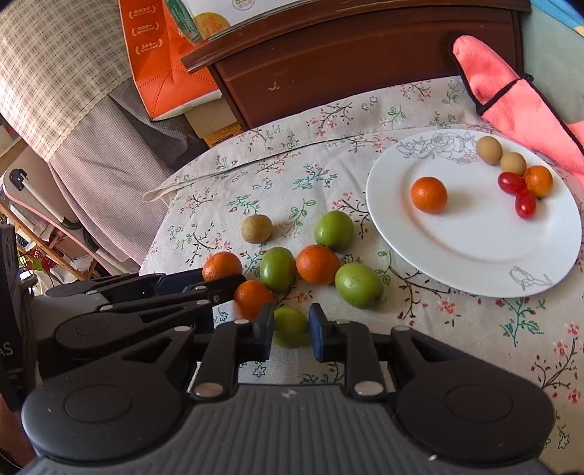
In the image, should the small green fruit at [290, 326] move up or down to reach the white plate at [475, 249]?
up

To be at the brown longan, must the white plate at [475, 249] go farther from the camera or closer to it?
farther

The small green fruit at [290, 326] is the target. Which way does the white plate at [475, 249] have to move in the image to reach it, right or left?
left

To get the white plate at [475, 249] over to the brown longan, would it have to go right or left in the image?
left

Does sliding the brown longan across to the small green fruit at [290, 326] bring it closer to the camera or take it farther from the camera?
closer

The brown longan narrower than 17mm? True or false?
False.

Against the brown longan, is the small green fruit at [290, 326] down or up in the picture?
down

